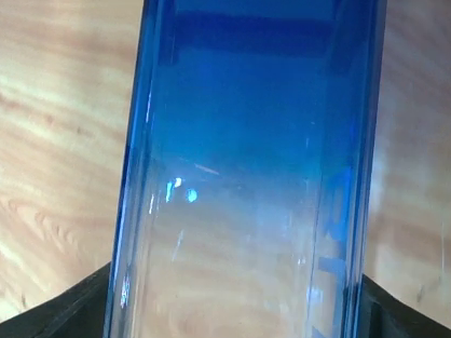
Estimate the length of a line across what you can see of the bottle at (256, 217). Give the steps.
Actual size ≈ 6.2 cm
Opposite edges: (120, 203), (364, 229)
Apparent size = sqrt((364 - 120)^2 + (229 - 203)^2) = 245 px
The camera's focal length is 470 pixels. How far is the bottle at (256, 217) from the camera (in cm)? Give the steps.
Depth = focal length * actual size / apparent size = 470 * 6.2 / 245 = 11.9 cm
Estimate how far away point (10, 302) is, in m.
0.42
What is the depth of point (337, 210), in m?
0.12
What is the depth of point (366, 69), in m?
0.12
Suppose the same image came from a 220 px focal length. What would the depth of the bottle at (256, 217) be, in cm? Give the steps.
Depth = focal length * actual size / apparent size = 220 * 6.2 / 245 = 5.6 cm
